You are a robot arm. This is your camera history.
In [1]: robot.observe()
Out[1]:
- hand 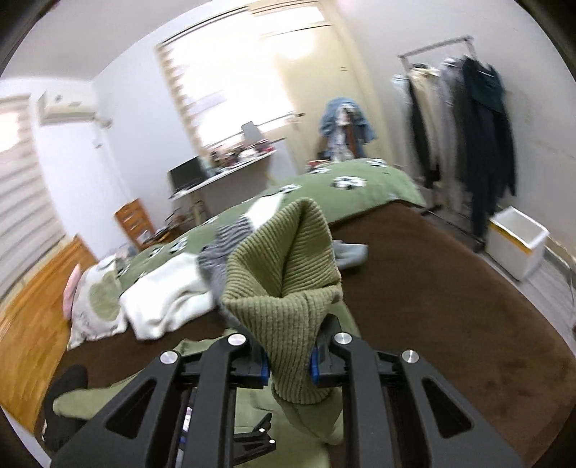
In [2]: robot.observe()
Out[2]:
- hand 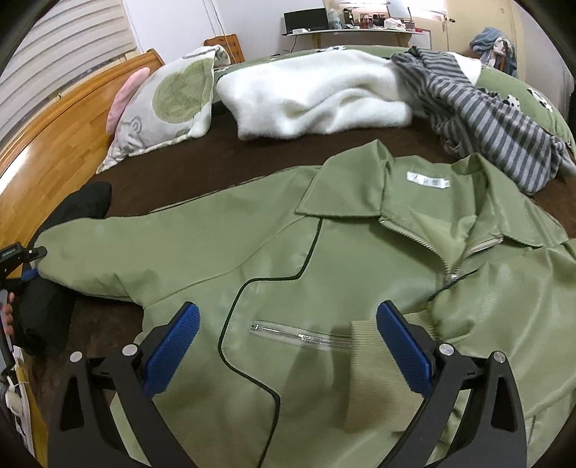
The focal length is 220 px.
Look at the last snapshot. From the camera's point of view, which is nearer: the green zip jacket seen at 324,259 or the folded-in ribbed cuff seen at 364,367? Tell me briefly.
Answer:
The folded-in ribbed cuff sits closer.
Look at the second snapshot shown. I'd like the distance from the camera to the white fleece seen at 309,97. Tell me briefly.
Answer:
About 1.2 ft.
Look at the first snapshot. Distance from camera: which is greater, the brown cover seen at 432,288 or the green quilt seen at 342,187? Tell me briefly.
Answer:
The green quilt, it's more distant.
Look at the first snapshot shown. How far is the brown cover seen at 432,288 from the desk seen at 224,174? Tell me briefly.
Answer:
It's about 5.8 ft.
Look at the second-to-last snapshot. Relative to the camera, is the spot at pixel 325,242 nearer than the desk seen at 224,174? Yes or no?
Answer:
yes
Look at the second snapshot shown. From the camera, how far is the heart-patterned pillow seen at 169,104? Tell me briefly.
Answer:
About 1.8 ft.
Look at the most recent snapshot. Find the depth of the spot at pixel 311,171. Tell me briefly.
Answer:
The camera is 0.9 ft from the spot at pixel 311,171.
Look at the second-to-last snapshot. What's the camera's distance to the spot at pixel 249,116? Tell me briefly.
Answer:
Approximately 6.3 ft.
